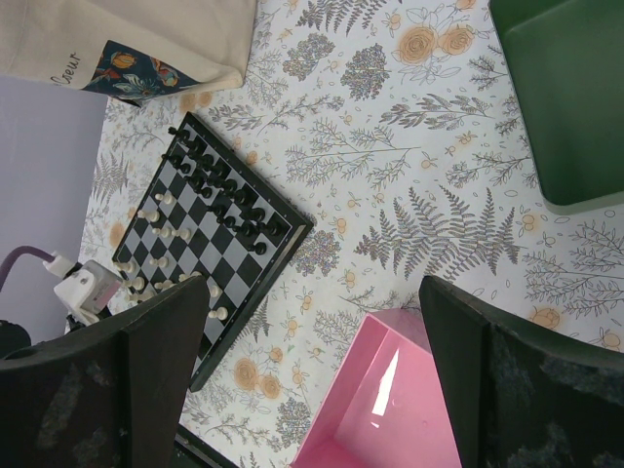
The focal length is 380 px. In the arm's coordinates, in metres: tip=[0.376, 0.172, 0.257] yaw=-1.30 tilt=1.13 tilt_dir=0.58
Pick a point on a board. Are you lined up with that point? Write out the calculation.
Board: pixel (215, 253)
Where the gripper would land if lowered straight down: (459, 295)
Offset right in the picture ~ -0.298 m
Offset up in the picture ~ 0.061 m
Picture right, in the arm's axes = (cos(yaw), sin(yaw)) = (cos(-1.30), sin(-1.30)) = (0.267, -0.964)
Picture up, in the arm's axes = (-sin(yaw), cos(yaw)) = (0.964, 0.267)
Move = offset right * picture right + offset up * picture up = -0.298 * (0.267, -0.964) + 0.061 * (0.964, 0.267) = (-0.021, 0.304) m
New position = tip + move = (0.376, 0.172) + (-0.021, 0.304) = (0.355, 0.476) m
Distance to move = sqrt((-0.021)**2 + 0.304**2) = 0.305 m
Lined up (within 0.02 m)? 0.305 >= 0.02, so no
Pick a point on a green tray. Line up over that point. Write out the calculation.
Green tray: pixel (562, 44)
Where the gripper would land if lowered straight down: (459, 295)
Offset right in the picture ~ 0.101 m
Offset up in the picture ~ 0.207 m
Picture right, in the arm's axes = (cos(yaw), sin(yaw)) = (cos(-1.30), sin(-1.30)) = (0.267, -0.964)
Picture up, in the arm's axes = (-sin(yaw), cos(yaw)) = (0.964, 0.267)
Move = offset right * picture right + offset up * picture up = 0.101 * (0.267, -0.964) + 0.207 * (0.964, 0.267) = (0.227, -0.042) m
New position = tip + move = (0.376, 0.172) + (0.227, -0.042) = (0.603, 0.130) m
Distance to move = sqrt(0.227**2 + (-0.042)**2) = 0.231 m
Lined up to begin with (within 0.02 m)? 0.231 >= 0.02, so no
